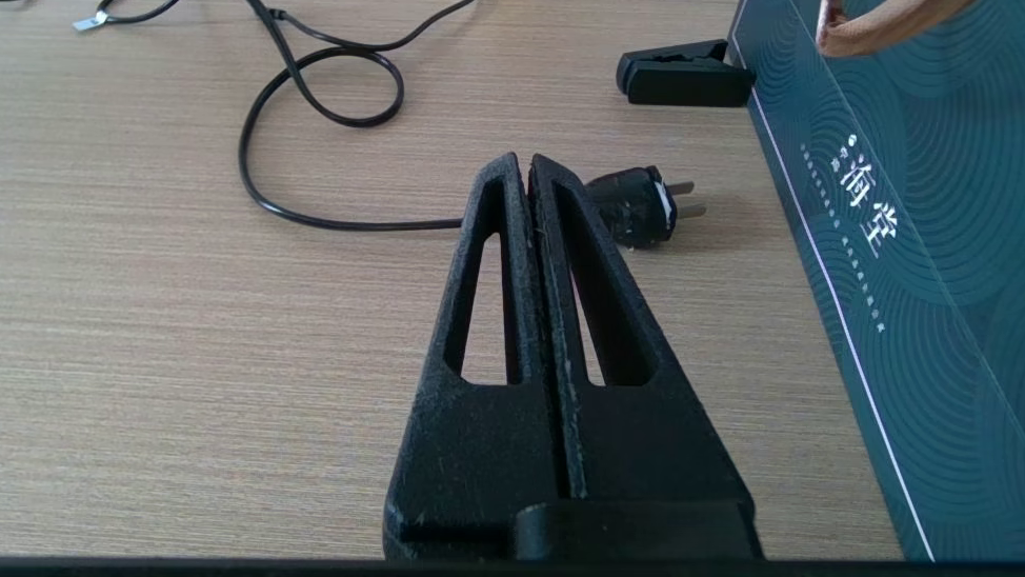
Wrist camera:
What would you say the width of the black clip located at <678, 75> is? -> Approx. 3.0 centimetres
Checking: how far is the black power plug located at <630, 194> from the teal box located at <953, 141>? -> Approx. 10.8 centimetres
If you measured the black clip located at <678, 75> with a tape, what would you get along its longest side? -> Approx. 6.7 centimetres
